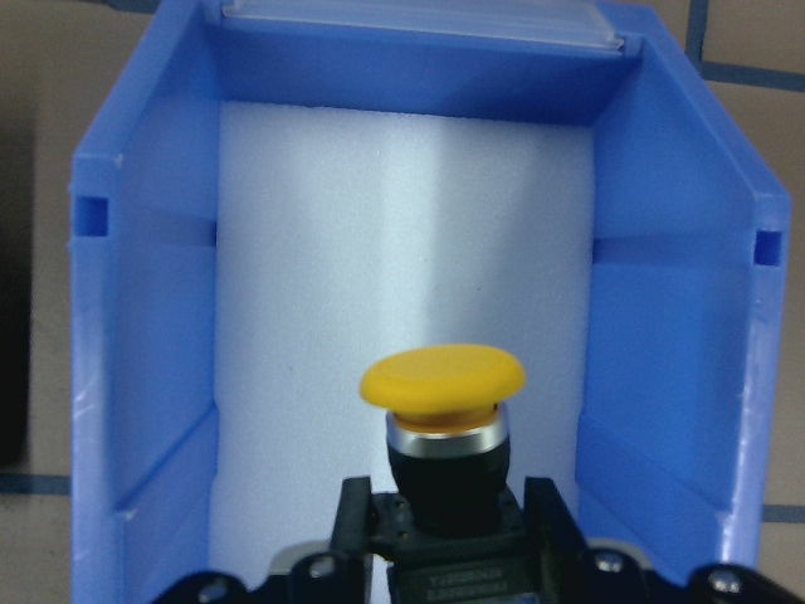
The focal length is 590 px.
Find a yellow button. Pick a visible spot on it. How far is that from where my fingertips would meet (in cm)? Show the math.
Where the fingertips would meet: at (448, 512), depth ≈ 16.0 cm
Yellow button: at (450, 383), depth ≈ 14.5 cm
Ahead = object depth − fingertip depth = 14.5 − 16.0 = -1.5 cm
Right of the fingertips ≈ 0.0 cm
Down from the fingertips ≈ -3.8 cm
Total distance = √(ahead² + right² + down²) = √((-1.5)² + 0.0² + (-3.8)²) = 4.1 cm
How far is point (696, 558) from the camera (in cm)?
19.4
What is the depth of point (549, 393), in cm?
28.2
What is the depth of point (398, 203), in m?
0.27
